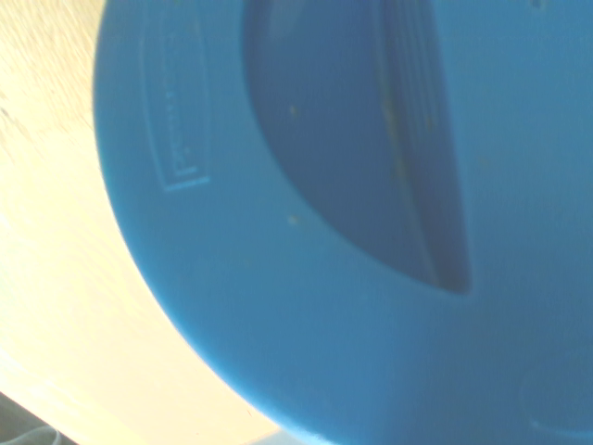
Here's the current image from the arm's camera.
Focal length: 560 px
The depth of the surface at <84, 311> is 40.4 centimeters.
From where the picture was taken, the surface at <43, 130> is about 28.9 centimeters away.
The vector from the surface at <43, 130> to the surface at <84, 311> has a length of 16.2 centimeters.
